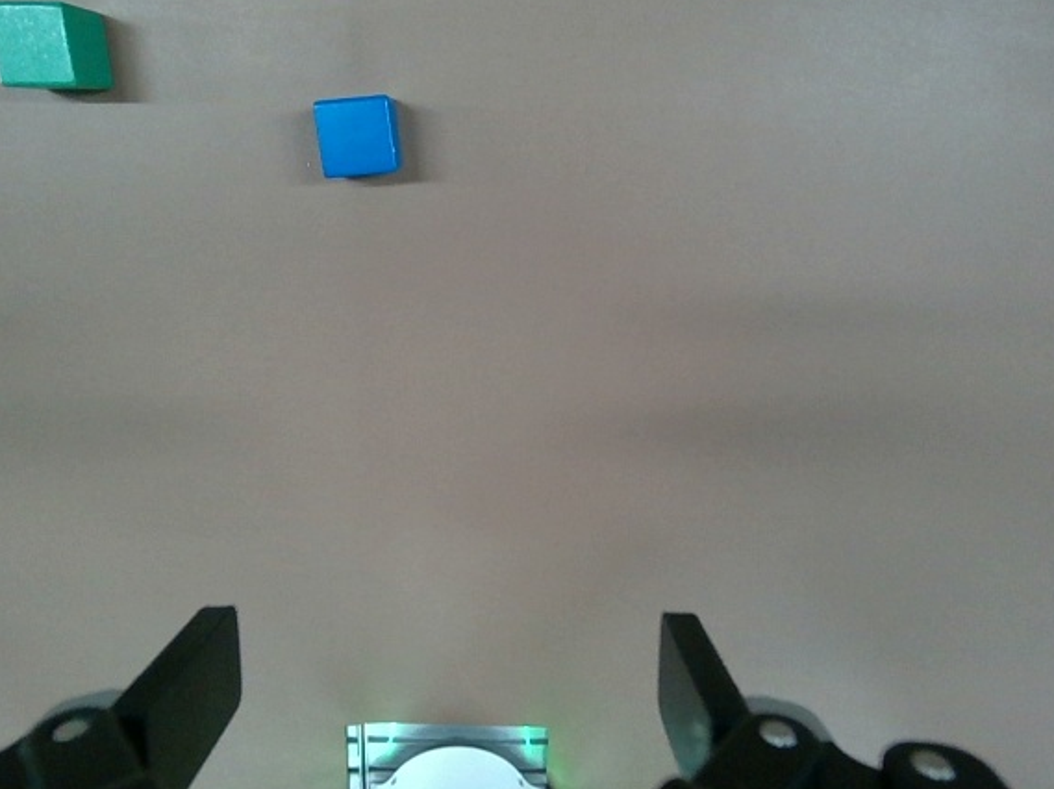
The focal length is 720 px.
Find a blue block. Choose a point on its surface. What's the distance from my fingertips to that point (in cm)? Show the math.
Where the fingertips would meet: pixel (457, 628), depth ≈ 16.4 cm
Blue block: pixel (358, 125), depth ≈ 46.4 cm
Ahead = object depth - fingertip depth = 46.4 - 16.4 = 30.0 cm
Right of the fingertips ≈ -8.4 cm
Down from the fingertips ≈ -21.7 cm
Total distance = sqrt(ahead^2 + right^2 + down^2) = sqrt(30.0^2 + (-8.4)^2 + (-21.7)^2) = 38.0 cm
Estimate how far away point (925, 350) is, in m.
0.574
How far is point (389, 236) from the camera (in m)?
0.535
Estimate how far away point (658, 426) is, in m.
0.588
